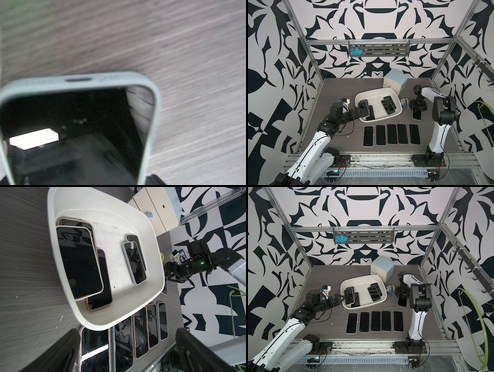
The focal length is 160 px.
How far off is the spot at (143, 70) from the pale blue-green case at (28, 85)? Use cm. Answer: 5.2 centimeters.
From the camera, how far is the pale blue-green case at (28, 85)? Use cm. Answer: 5.8 centimeters.
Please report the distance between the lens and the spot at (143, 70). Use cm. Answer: 7.9 centimeters.
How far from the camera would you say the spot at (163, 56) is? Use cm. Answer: 7.9 centimeters.
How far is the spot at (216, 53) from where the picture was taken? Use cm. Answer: 9.0 centimeters.
